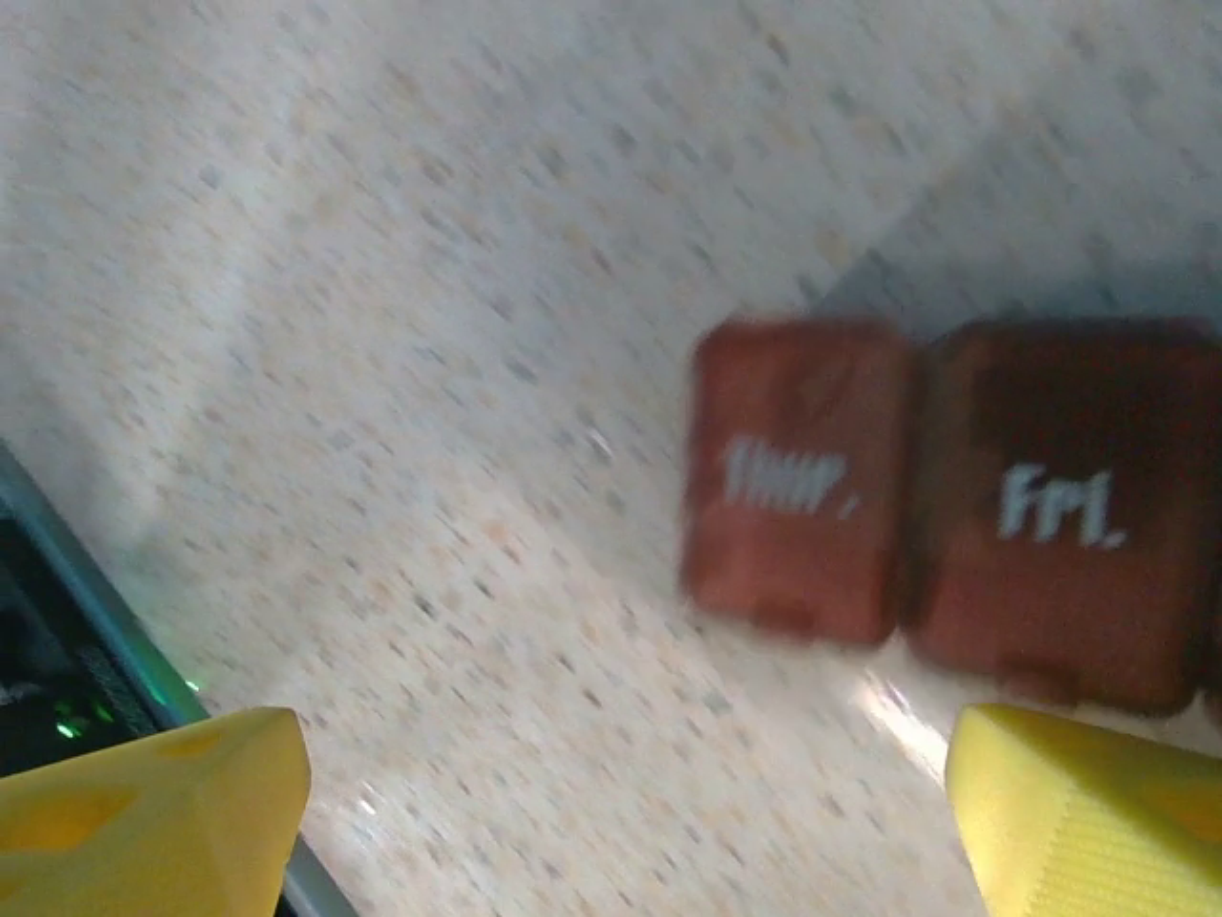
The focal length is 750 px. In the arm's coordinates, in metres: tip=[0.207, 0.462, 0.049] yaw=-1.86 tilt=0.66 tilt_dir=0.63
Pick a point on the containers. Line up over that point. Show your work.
Containers: at (993, 507)
Spot straight below the gripper: (737, 661)
Error right in the picture ≈ 0.039 m
Error up in the picture ≈ 0.030 m
Picture right, in the arm's axes = (cos(yaw), sin(yaw)) = (cos(-1.86), sin(-1.86)) = (-0.285, -0.958)
Picture up, in the arm's axes = (-sin(yaw), cos(yaw)) = (0.958, -0.285)
Move = error right × picture right + error up × picture up = 0.039 × (-0.285, -0.958) + 0.030 × (0.958, -0.285) = (0.018, -0.046) m
New position = tip + move = (0.207, 0.462) + (0.018, -0.046) = (0.225, 0.416) m
Length of the move = √(0.018² + (-0.046)²) = 0.049 m
Lined up already (within 0.02 m)? 0.049 ≥ 0.02, so no
